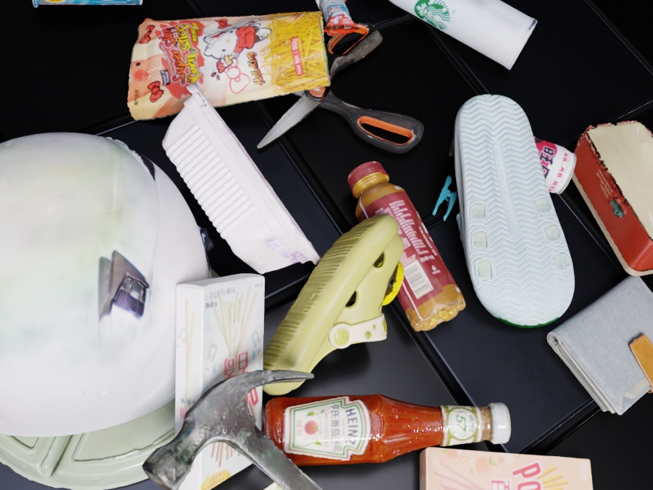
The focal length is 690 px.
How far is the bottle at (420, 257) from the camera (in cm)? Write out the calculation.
Edges: (358, 166), (444, 322)
True span across the view: about 17.7 cm
Apparent span = sqrt((444 - 358)^2 + (322 - 166)^2) = 178 px
Distance from the camera = focal length * true span / apparent span = 690 * 17.7 / 178 = 68.6 cm
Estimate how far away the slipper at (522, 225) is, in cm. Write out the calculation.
Edges: (468, 99), (538, 327)
True span across the view: about 24.7 cm
Apparent span = sqrt((538 - 468)^2 + (327 - 99)^2) = 239 px
Distance from the camera = focal length * true span / apparent span = 690 * 24.7 / 239 = 71.3 cm
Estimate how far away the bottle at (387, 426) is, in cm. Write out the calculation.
Edges: (263, 431), (511, 424)
True span across the view: about 21.0 cm
Apparent span = sqrt((511 - 263)^2 + (431 - 424)^2) = 248 px
Distance from the camera = focal length * true span / apparent span = 690 * 21.0 / 248 = 58.4 cm
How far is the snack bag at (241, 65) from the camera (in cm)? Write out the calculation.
Edges: (129, 70), (327, 60)
True span across the view: about 21.0 cm
Apparent span = sqrt((327 - 129)^2 + (70 - 60)^2) = 198 px
Distance from the camera = focal length * true span / apparent span = 690 * 21.0 / 198 = 73.2 cm
